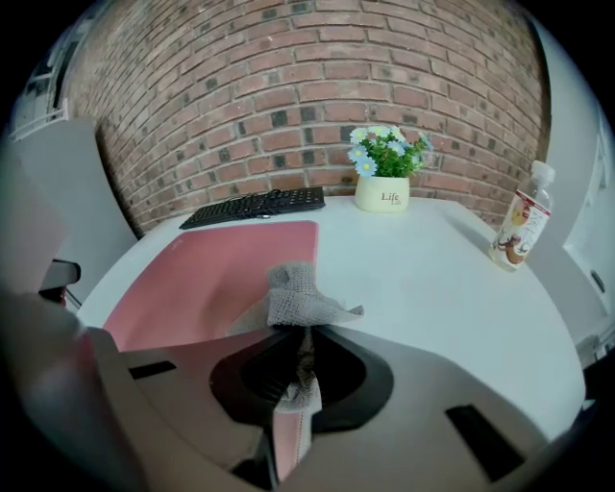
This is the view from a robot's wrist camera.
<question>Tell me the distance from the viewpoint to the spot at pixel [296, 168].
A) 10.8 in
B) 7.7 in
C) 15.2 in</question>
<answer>C</answer>
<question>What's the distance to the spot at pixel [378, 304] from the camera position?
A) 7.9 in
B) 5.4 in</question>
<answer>B</answer>
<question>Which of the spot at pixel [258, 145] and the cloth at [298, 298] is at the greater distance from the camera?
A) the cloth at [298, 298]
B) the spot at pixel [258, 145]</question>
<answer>B</answer>
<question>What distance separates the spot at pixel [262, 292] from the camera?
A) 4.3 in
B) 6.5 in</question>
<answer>B</answer>
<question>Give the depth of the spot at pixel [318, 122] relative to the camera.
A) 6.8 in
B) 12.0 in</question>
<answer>B</answer>
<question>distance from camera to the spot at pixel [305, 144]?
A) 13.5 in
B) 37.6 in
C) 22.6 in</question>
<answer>A</answer>
